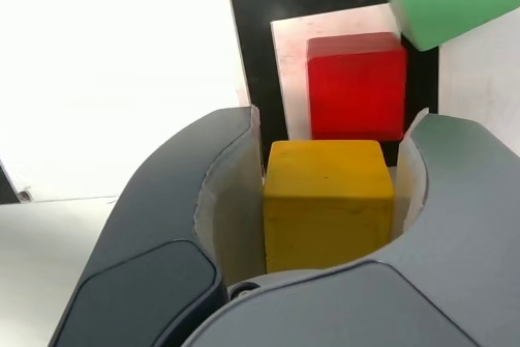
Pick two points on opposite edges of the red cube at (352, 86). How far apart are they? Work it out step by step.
True span ≈ 4.0 cm
Endpoints: (308, 86), (404, 86)
Span in pixels = 404 − 308 = 96 px
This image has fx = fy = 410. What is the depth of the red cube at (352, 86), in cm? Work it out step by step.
Depth = focal length × true span / span in pixels = 410 × 4.0 / 96 = 17.1 cm
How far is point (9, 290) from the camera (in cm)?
31.4
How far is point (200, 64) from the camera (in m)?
0.213
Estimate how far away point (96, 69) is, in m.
0.222
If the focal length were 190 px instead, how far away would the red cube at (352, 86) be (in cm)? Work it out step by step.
Depth = focal length × true span / span in pixels = 190 × 4.0 / 96 = 7.9 cm
